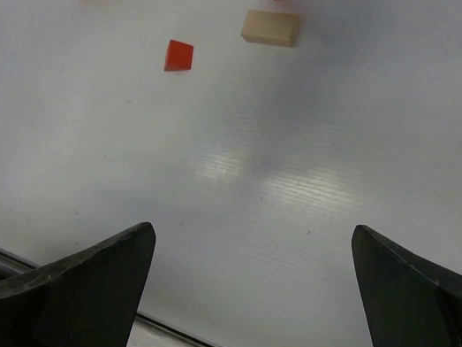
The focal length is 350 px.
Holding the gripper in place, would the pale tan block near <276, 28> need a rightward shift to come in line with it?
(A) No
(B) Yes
(A)
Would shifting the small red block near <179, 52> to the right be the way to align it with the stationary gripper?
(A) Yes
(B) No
(A)
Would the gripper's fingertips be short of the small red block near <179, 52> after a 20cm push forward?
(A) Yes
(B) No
(A)
